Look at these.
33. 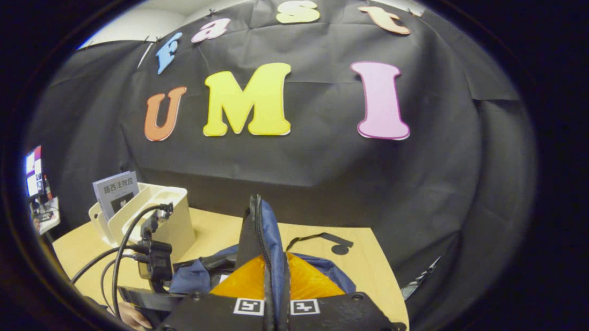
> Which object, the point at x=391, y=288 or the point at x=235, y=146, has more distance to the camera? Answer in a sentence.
When the point at x=391, y=288 and the point at x=235, y=146 are compared by camera distance, the farther is the point at x=235, y=146.
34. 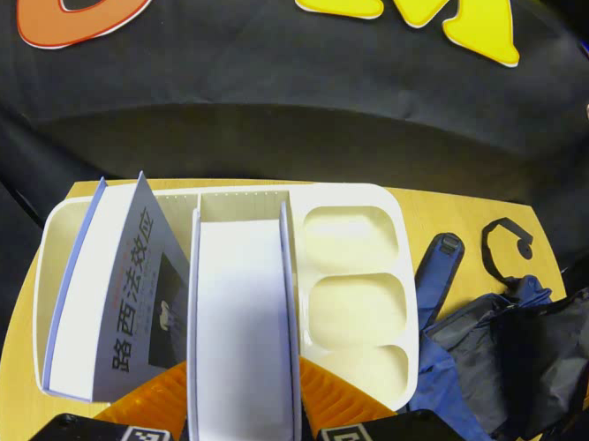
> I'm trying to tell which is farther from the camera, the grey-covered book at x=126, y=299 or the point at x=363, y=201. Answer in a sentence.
In this photo, of the grey-covered book at x=126, y=299 and the point at x=363, y=201, the more distant one is the point at x=363, y=201.
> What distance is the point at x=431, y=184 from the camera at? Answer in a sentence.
In this image, the depth of the point at x=431, y=184 is roughly 517 mm.
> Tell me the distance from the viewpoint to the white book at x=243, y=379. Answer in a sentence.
From where the picture was taken, the white book at x=243, y=379 is about 93 mm away.
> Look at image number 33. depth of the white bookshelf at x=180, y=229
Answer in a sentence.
The z-distance from the camera to the white bookshelf at x=180, y=229 is 363 mm.
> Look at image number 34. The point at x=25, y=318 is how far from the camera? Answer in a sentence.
The point at x=25, y=318 lies at roughly 261 mm from the camera.
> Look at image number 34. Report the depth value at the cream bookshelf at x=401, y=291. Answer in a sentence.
The cream bookshelf at x=401, y=291 appears at a camera distance of 218 mm.
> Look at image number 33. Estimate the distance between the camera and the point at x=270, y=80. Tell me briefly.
The depth of the point at x=270, y=80 is 549 mm.
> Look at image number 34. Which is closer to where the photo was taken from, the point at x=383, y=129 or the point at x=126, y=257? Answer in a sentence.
Comparing how far the point at x=383, y=129 and the point at x=126, y=257 are from the camera, the nearer is the point at x=126, y=257.
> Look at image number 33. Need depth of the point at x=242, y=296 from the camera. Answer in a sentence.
The estimated depth of the point at x=242, y=296 from the camera is 65 mm.
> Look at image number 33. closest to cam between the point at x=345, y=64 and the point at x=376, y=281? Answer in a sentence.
In the comparison between the point at x=345, y=64 and the point at x=376, y=281, the closer to the camera is the point at x=376, y=281.
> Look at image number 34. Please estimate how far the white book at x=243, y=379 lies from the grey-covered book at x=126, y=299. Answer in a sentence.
The white book at x=243, y=379 and the grey-covered book at x=126, y=299 are 80 mm apart.
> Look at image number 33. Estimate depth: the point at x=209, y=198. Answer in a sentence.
The camera is separated from the point at x=209, y=198 by 656 mm.
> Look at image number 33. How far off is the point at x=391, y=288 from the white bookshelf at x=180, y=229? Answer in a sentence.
Measured point to point, the white bookshelf at x=180, y=229 and the point at x=391, y=288 are 584 mm apart.
